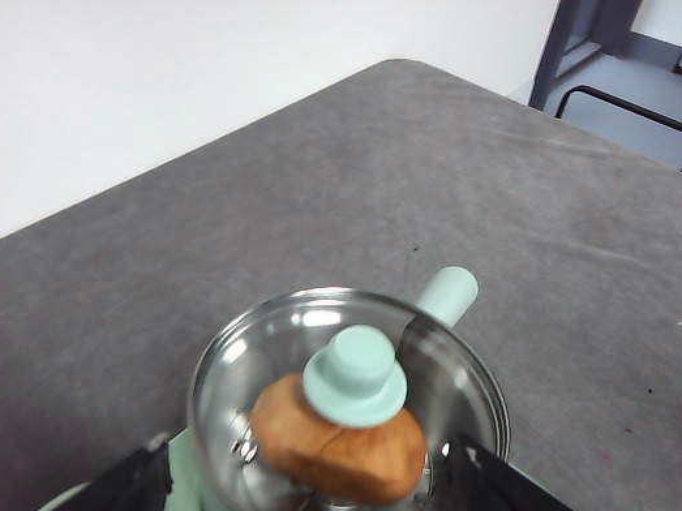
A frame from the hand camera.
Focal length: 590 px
1. Determine whether the mint-green knob at x=354, y=378 is within 30 centimeters of the end-effector fingertips. Reply YES or NO.
YES
